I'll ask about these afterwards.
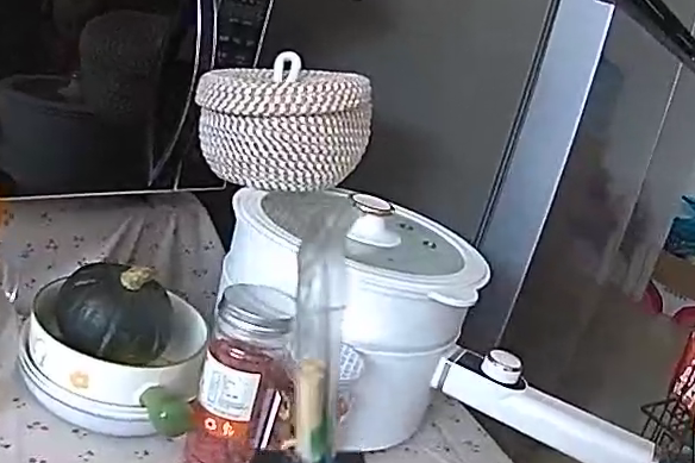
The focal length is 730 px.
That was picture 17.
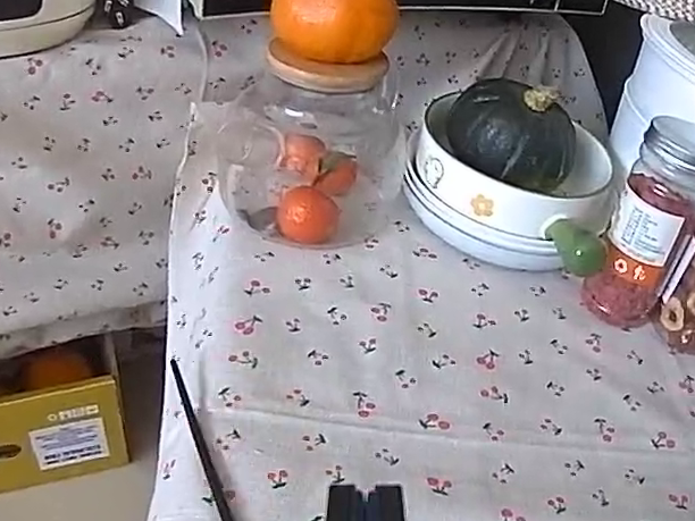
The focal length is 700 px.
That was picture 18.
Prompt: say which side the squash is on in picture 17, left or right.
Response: left

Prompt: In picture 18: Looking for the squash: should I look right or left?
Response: right

